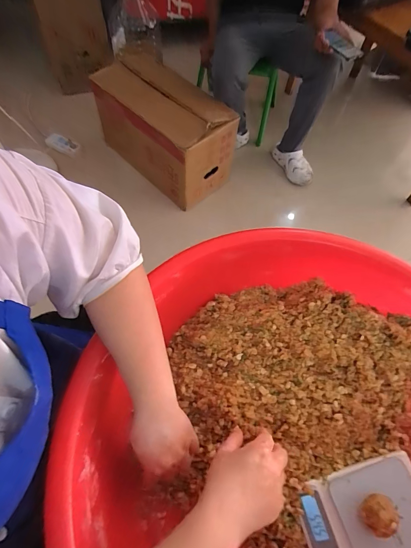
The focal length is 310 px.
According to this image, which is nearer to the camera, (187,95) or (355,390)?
(355,390)

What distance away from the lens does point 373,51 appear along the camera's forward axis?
1.845 m

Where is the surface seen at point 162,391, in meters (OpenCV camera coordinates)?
(-0.058, 0.156, 0.405)

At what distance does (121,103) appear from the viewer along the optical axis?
128.8 cm

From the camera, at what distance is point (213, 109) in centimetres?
122.3

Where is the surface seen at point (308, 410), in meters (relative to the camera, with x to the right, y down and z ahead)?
(0.161, 0.215, 0.481)

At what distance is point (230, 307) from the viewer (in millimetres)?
568

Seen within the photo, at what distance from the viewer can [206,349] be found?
0.535 meters

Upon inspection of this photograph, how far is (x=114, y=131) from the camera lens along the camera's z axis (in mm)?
1439

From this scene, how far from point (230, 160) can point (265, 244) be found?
2.909 ft

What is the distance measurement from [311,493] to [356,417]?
0.131m

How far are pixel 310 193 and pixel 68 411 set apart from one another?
4.470 feet

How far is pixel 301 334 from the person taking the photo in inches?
20.72

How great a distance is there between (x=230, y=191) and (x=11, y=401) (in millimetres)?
1541

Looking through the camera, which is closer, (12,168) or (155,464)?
(12,168)

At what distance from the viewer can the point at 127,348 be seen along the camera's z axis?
15.86 inches

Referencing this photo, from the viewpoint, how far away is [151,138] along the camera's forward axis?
4.064ft

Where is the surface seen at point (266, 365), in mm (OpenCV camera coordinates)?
(103, 154, 512)

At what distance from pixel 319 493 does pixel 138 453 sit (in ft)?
0.912

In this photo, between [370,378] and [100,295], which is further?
[370,378]

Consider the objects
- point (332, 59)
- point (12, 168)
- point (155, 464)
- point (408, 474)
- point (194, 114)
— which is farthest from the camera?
point (194, 114)

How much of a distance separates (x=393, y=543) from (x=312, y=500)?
0.110m

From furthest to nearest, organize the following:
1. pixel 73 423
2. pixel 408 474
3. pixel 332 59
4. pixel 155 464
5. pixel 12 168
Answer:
1. pixel 332 59
2. pixel 408 474
3. pixel 155 464
4. pixel 73 423
5. pixel 12 168
